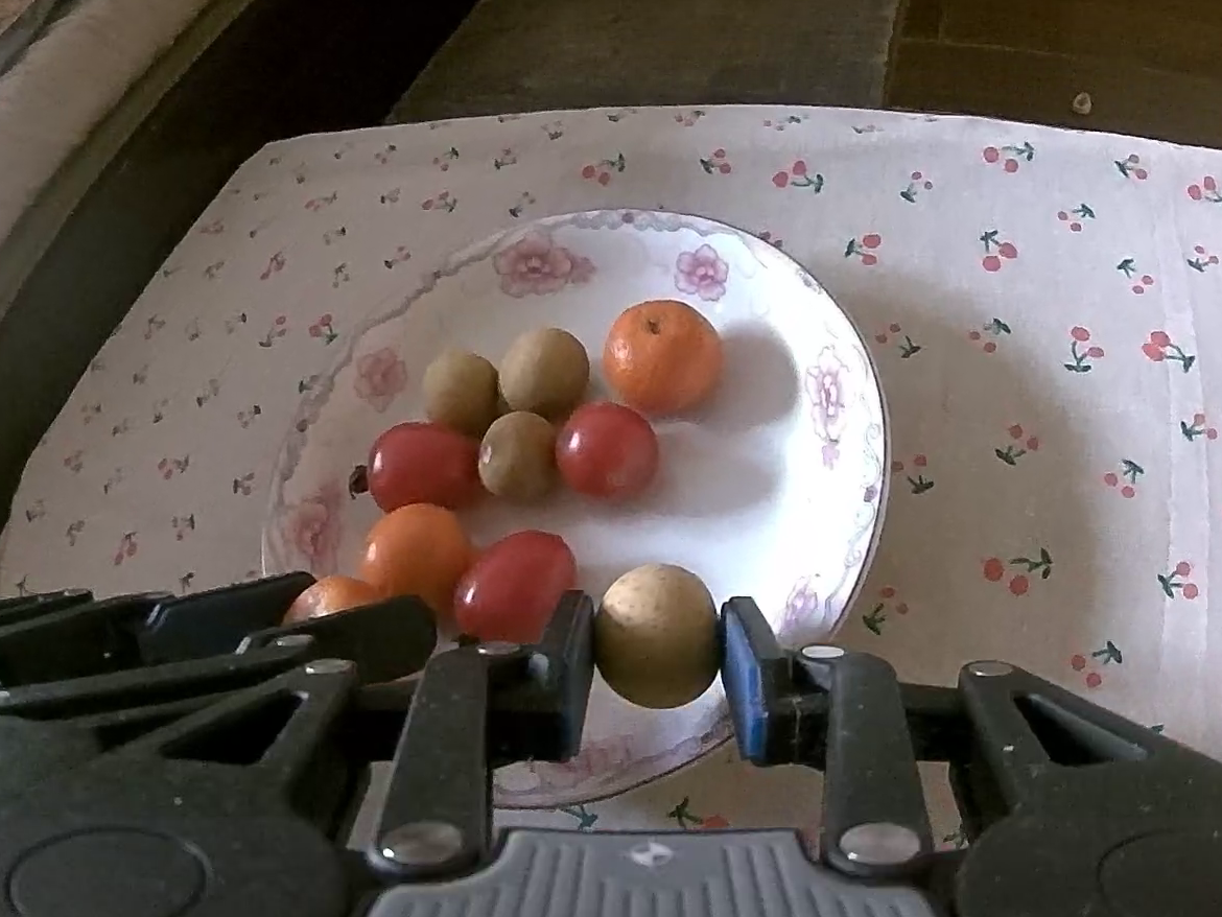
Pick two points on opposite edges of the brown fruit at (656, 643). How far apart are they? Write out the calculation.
Actual size ~ 2.7 cm
Edge pixels: (653, 564), (660, 709)
Apparent size = sqrt((660 - 653)**2 + (709 - 564)**2) = 145 px
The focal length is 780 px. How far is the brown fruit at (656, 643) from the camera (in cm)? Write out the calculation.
Depth = focal length * actual size / apparent size = 780 * 2.7 / 145 = 14.5 cm
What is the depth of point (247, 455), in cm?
28.6
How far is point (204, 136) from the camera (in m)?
0.40
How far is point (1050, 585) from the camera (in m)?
0.19
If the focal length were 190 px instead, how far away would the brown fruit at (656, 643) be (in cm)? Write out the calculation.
Depth = focal length * actual size / apparent size = 190 * 2.7 / 145 = 3.5 cm
